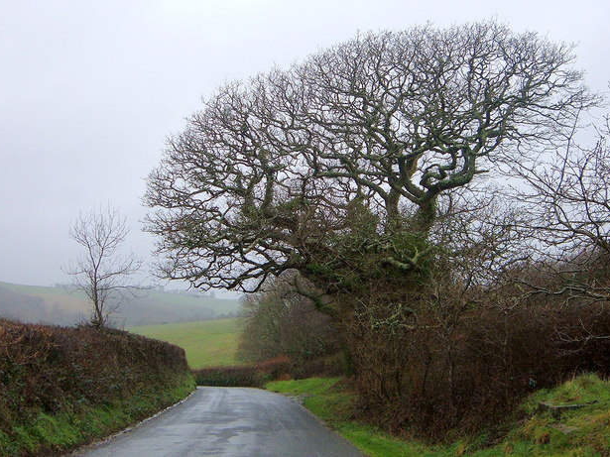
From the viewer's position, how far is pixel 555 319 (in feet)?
38.1

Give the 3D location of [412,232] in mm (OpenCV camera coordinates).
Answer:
(3783, 140, 20334)

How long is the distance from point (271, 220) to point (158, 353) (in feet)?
38.2

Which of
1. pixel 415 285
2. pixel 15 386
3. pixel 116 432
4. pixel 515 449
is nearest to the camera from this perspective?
pixel 515 449

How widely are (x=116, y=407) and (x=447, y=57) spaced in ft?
53.5

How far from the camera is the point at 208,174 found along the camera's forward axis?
21.8m

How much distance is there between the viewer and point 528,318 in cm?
1213

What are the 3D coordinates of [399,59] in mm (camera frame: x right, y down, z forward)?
(3478, -6223, 21257)

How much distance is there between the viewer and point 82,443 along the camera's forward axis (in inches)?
504

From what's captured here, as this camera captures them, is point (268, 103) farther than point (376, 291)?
Yes

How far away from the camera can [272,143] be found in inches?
872

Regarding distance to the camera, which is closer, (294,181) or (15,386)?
(15,386)

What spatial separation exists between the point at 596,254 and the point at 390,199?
13574mm

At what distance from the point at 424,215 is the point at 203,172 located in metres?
8.52

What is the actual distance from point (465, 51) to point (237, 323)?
183 ft

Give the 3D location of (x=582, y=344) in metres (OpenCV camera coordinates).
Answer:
(5.56, 2.32, 11.52)

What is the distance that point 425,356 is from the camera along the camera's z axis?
47.3 feet

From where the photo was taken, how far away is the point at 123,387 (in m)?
19.5

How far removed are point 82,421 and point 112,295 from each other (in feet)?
34.7

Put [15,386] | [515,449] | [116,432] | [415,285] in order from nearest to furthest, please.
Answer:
[515,449], [15,386], [116,432], [415,285]

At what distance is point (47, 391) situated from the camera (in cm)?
1309

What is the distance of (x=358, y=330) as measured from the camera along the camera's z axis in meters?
17.1
